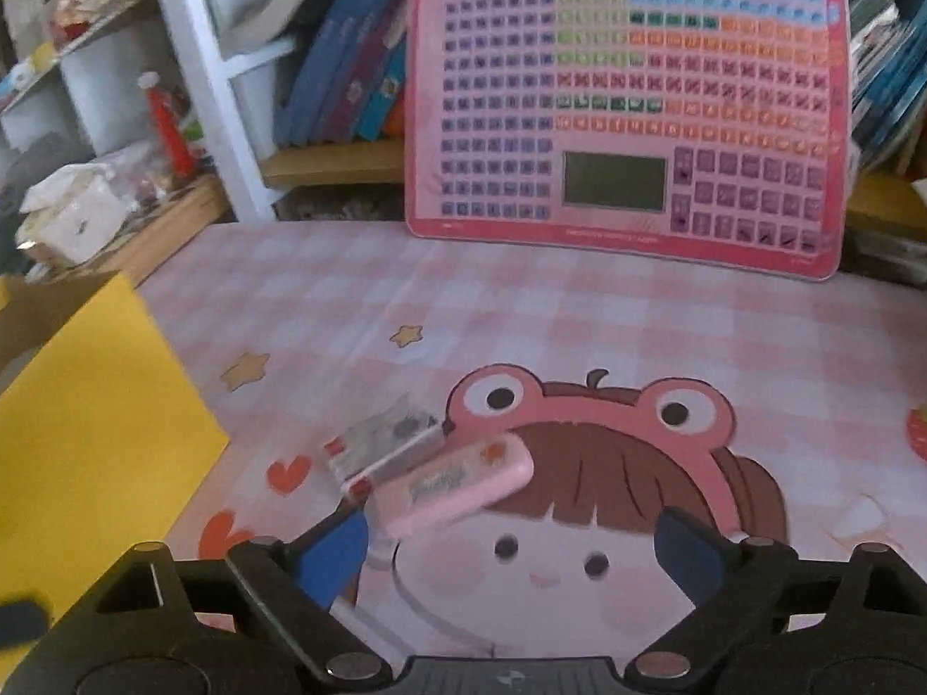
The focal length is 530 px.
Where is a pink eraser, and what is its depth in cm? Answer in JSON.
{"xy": [468, 480], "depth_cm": 21.1}
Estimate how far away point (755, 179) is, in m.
0.290
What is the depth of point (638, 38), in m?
0.280
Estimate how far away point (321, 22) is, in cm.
40.0
